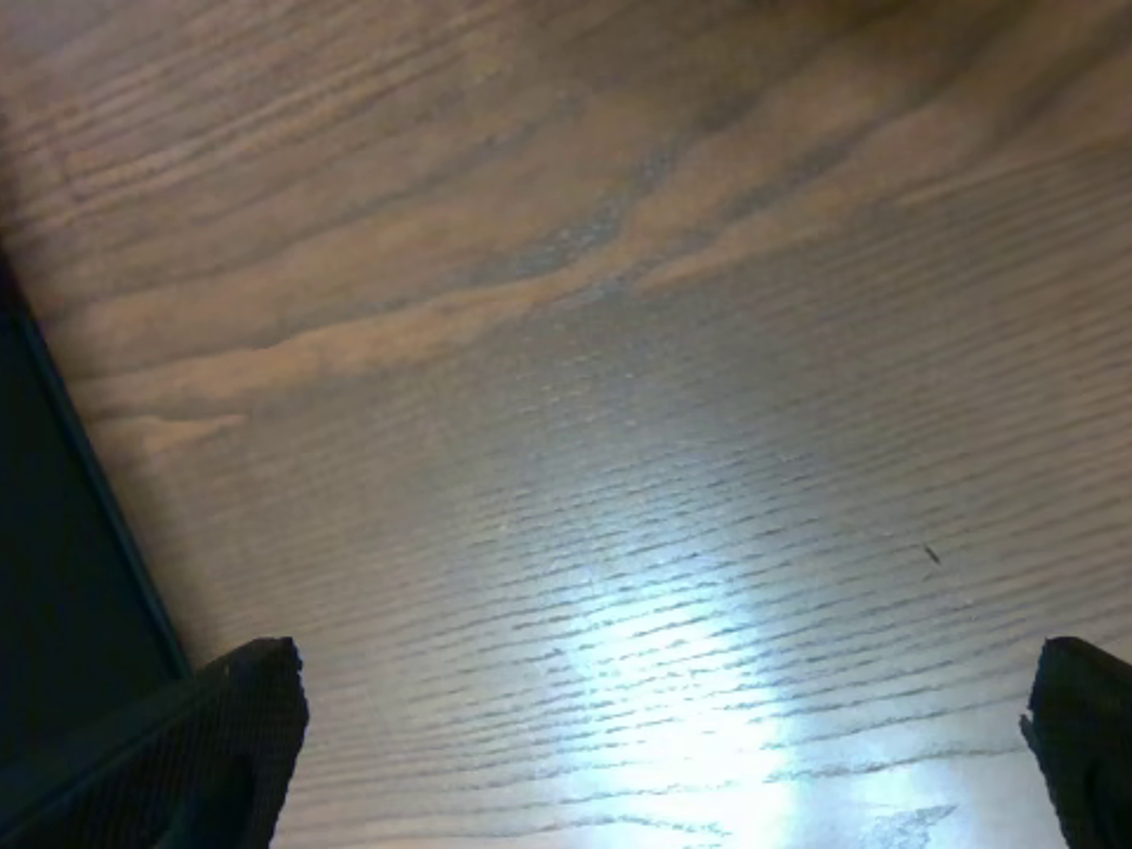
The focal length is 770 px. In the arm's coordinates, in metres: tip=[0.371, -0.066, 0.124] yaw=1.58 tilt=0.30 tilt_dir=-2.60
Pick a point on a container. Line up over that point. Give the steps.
Container: pixel (8, 520)
Going straight down, the gripper lands at: (735, 462)
Gap right in the picture: about -0.218 m
Gap up in the picture: about -0.018 m
Picture right, in the arm's axes = (cos(yaw), sin(yaw)) = (cos(1.58), sin(1.58)) = (-0.009, 1.000)
Picture up, in the arm's axes = (-sin(yaw), cos(yaw)) = (-1.000, -0.009)
Move = gap right * picture right + gap up * picture up = -0.218 * (-0.009, 1.000) + (-0.018) * (-1.000, -0.009) = (0.020, -0.218) m
Target = tip + move = (0.371, -0.066) + (0.020, -0.218) = (0.391, -0.284) m
Distance to move = sqrt(0.020^2 + (-0.218)^2) = 0.219 m
Lined up before moving (within 0.02 m)? 0.219 >= 0.02, so no
